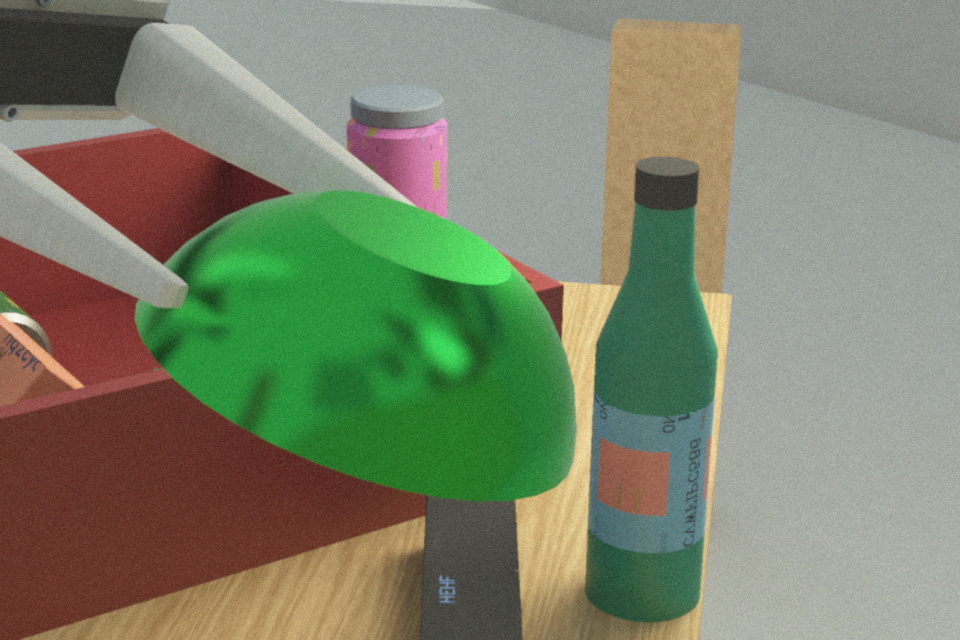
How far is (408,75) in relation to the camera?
474.4cm

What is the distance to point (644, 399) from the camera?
856 mm

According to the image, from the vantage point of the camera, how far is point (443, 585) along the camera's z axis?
0.856m

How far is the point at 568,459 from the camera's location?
319mm

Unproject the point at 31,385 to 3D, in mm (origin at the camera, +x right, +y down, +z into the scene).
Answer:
(-228, 33, 908)

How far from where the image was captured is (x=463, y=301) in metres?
0.302

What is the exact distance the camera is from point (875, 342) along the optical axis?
10.229 feet

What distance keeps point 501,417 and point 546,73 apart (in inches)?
178.87

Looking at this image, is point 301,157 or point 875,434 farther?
point 875,434

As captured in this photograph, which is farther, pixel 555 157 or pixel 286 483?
pixel 555 157

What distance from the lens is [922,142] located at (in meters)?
4.250

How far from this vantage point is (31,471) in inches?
33.51

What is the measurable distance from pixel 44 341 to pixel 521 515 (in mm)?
323

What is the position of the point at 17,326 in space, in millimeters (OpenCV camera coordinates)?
(-277, 4, 1071)

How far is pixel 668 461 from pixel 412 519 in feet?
0.614

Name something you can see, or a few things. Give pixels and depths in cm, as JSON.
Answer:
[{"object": "bowl", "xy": [372, 346], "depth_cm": 29.0}]

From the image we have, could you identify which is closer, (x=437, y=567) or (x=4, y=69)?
(x=4, y=69)

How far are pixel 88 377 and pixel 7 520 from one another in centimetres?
31.3
